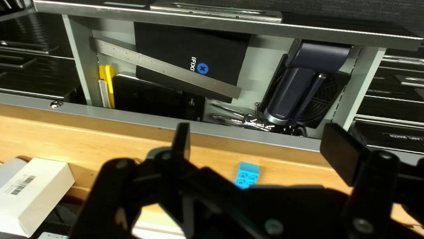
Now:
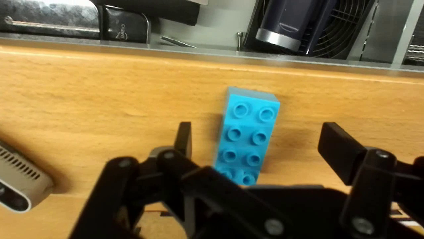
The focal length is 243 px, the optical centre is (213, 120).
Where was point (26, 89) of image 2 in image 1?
hidden
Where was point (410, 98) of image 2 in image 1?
[320, 173]
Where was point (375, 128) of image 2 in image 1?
[305, 181]
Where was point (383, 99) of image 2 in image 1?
[308, 172]
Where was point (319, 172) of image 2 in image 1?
hidden
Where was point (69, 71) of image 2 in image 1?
hidden
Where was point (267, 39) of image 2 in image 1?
[268, 118]
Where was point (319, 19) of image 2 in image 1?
[299, 109]
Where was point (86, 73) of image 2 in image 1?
hidden
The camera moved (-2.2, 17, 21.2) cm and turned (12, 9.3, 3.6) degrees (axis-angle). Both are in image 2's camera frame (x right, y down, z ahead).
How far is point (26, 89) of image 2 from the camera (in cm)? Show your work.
Match in image 1: hidden, so can't triangulate
Depth by eye ≈ 16.4 cm
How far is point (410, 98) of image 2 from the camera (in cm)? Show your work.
Match in image 1: (320, 173)
Lens distortion: small
With the camera's turn undone = (320, 173) rotated by (-12, -9.3, -3.6) degrees = (286, 219)
Disparity in x = 286 - 410 = -124 px
Pixels from centre = 286 - 213 = 73 px
Depth = (focal length * move right - pixels from centre * move ahead) / disparity = (243 * (-2.2) - 73 * 21.2) / (-124) = (-534.6 - 1547.6) / (-124) = -2082.2 / (-124) = 16.8 cm
